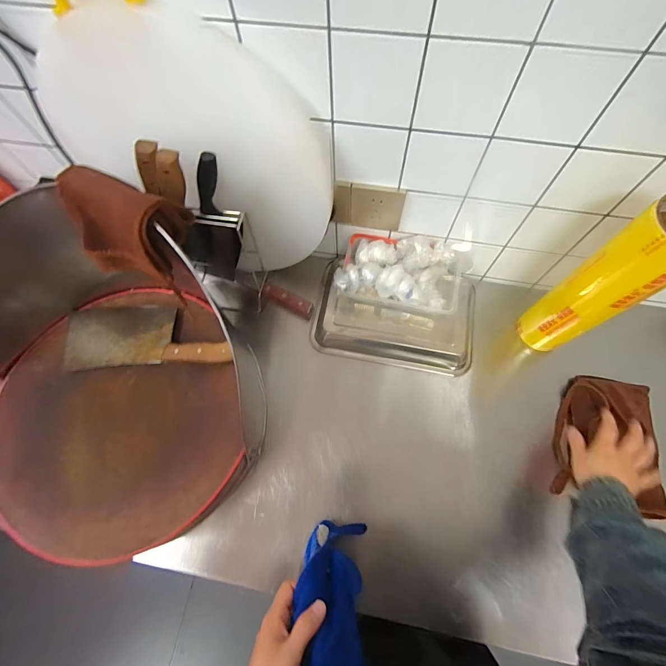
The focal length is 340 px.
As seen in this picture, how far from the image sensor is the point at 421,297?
58.8 centimetres

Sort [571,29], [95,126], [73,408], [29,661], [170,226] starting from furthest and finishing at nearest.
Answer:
1. [29,661]
2. [73,408]
3. [95,126]
4. [170,226]
5. [571,29]

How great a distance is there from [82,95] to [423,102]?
441mm

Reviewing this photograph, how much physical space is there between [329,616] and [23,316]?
662 mm

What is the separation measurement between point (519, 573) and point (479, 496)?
0.117 m

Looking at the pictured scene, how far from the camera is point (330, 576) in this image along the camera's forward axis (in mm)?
396

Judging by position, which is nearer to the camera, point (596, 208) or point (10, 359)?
point (596, 208)

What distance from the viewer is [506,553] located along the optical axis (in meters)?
0.543

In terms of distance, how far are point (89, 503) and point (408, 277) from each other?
606mm

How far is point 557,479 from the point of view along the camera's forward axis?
57.2 cm

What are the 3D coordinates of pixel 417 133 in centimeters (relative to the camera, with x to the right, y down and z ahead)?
(10.9, -25.6, 44.1)

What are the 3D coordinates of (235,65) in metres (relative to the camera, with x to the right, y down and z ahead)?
(-0.112, -0.309, 0.396)

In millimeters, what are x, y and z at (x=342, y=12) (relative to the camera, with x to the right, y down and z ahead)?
(9, -315, 338)

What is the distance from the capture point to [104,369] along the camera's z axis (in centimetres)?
58.4

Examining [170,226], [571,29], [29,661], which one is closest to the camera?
[571,29]

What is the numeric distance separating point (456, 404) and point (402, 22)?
1.790 ft

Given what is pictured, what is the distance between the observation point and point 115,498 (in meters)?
0.517

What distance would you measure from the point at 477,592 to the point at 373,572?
158 mm

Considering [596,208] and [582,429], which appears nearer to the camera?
[596,208]

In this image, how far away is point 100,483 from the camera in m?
0.524

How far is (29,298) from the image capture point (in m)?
0.581

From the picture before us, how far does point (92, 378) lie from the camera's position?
0.581 m

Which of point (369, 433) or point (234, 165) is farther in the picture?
point (369, 433)
